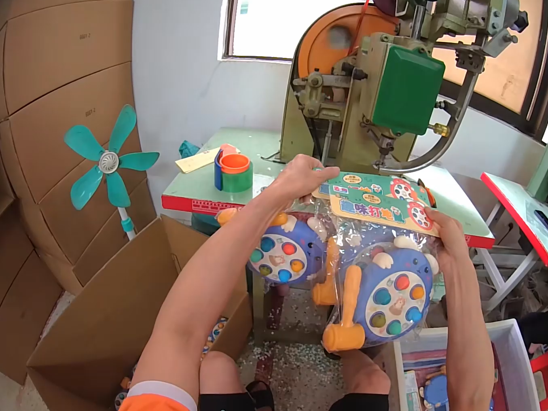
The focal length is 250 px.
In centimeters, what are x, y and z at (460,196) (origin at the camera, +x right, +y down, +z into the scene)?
(64.0, -3.9, 68.9)

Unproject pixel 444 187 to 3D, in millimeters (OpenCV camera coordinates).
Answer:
(584, -69, 716)

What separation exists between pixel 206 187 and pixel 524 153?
147.7 centimetres

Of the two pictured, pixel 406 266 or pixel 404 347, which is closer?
pixel 406 266

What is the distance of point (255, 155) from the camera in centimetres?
82.6

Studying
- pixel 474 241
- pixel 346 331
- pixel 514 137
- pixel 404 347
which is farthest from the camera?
pixel 514 137

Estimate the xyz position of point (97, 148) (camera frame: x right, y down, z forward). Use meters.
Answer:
(-0.636, -0.205, 0.705)

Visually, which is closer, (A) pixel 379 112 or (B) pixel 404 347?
(A) pixel 379 112

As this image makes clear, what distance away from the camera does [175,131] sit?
123.3 cm

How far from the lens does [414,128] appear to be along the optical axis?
0.33 metres

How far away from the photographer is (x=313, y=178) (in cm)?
39.6

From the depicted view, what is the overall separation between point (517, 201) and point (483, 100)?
21.46 inches

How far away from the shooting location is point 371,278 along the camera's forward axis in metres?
0.33

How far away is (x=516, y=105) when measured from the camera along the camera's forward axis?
73.2 cm

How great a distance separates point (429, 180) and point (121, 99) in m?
1.48

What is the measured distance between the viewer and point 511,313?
846mm

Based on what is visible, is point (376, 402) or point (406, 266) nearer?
point (406, 266)

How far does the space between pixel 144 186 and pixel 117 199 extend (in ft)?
1.72

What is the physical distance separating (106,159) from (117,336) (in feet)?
1.98

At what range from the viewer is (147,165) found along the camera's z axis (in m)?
0.91

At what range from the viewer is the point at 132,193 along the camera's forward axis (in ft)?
3.92

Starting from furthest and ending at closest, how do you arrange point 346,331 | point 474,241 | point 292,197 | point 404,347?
point 404,347
point 474,241
point 292,197
point 346,331

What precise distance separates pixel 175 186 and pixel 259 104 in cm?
57.8
